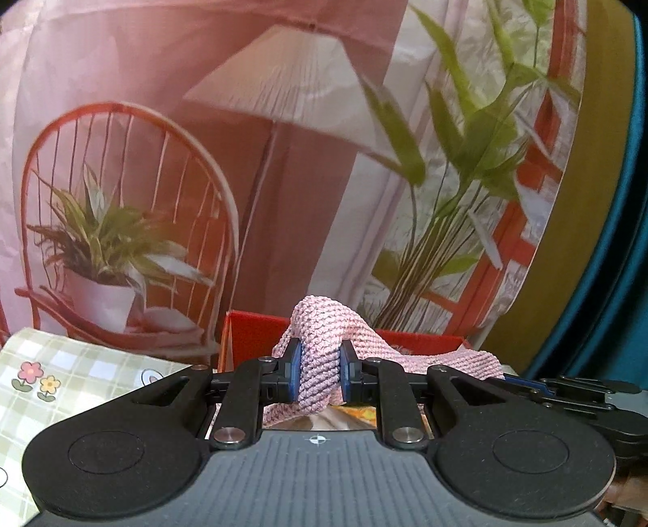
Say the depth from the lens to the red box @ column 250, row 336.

29.9 centimetres.

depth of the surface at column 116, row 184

31.5 centimetres.

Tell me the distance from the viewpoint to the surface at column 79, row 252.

34.2 centimetres.

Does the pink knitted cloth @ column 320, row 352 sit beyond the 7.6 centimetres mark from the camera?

Yes.

